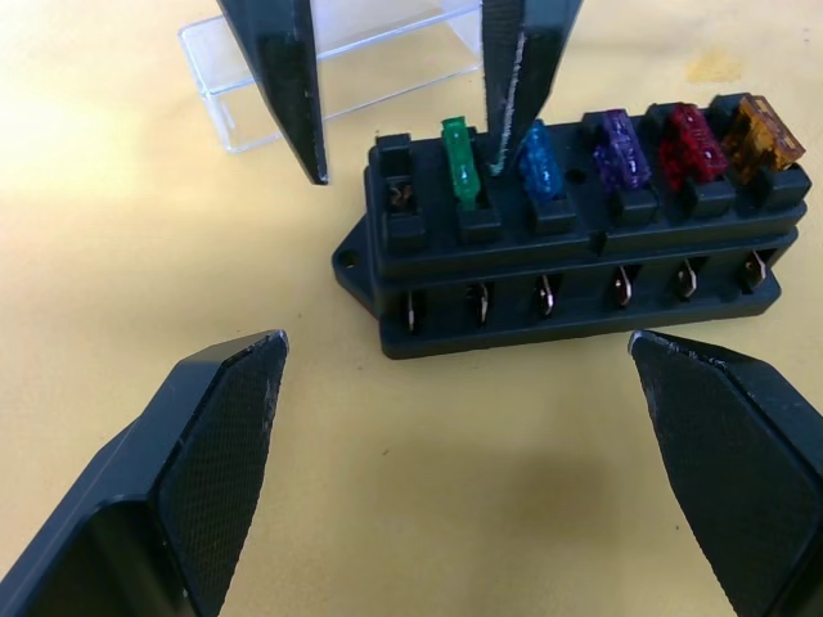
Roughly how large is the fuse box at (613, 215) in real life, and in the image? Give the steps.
True size ≈ 10.9 cm
Edge pixels: (338, 249), (806, 192)
Size in the image = √((806 - 338)² + (249 - 192)²) = 471 px
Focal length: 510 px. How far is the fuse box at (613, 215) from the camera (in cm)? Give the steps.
Depth = focal length · true size / size in the image = 510 · 10.9 / 471 = 11.8 cm
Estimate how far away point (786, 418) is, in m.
0.064
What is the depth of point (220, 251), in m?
0.145
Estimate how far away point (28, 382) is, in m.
0.127
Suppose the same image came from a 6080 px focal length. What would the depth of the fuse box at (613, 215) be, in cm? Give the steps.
Depth = focal length · true size / size in the image = 6080 · 10.9 / 471 = 140.7 cm
